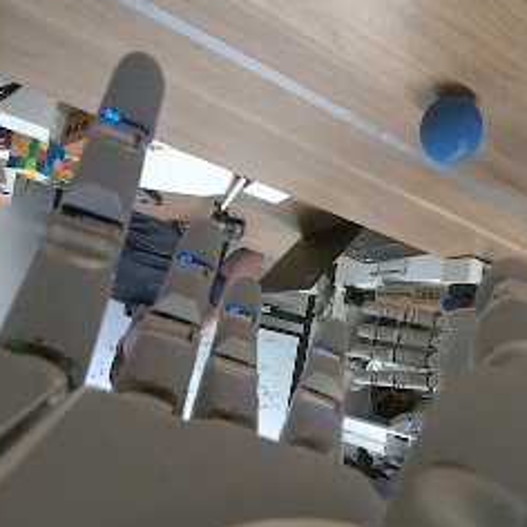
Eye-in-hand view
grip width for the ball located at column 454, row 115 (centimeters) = 5
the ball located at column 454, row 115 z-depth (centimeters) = 43
